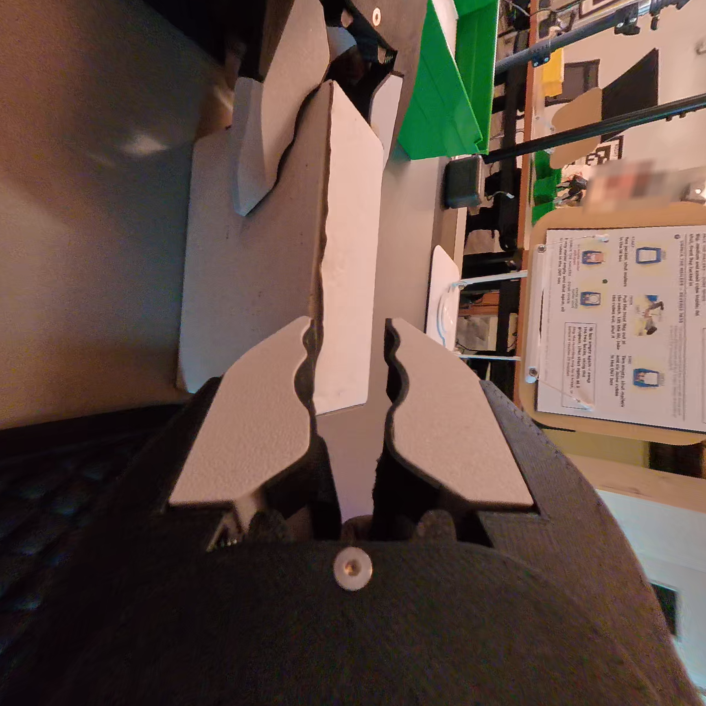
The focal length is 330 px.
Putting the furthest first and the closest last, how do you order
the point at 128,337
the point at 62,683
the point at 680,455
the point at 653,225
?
the point at 680,455
the point at 653,225
the point at 128,337
the point at 62,683

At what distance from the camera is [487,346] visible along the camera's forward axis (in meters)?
4.458

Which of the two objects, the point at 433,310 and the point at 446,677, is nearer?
the point at 446,677

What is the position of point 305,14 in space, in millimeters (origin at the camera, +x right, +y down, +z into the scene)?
(-19, -138, 128)

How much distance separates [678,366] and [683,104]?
1332mm

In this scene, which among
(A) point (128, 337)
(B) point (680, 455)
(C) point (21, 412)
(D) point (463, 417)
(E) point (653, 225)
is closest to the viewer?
(D) point (463, 417)

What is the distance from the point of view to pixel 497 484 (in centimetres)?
6.7

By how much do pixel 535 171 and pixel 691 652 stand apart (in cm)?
476.3

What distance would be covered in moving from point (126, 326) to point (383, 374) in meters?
0.307

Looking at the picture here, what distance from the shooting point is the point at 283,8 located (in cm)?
12.2

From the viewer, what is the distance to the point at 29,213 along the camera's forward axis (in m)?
0.141

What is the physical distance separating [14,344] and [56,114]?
0.345 ft

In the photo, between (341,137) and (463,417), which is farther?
(341,137)

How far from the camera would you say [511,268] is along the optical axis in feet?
7.173

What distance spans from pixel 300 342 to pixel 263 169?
0.094 meters

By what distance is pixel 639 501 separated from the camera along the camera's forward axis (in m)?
3.599

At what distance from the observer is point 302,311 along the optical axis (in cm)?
14.8

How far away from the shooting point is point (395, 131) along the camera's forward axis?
0.202 m

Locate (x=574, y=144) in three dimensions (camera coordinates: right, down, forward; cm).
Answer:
(111.8, -105.5, 162.1)

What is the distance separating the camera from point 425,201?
51.5 centimetres

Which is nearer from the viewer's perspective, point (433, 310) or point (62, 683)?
point (62, 683)

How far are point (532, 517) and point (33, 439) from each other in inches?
7.39

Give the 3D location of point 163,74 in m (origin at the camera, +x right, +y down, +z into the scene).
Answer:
(-0.107, -0.159, 0.181)
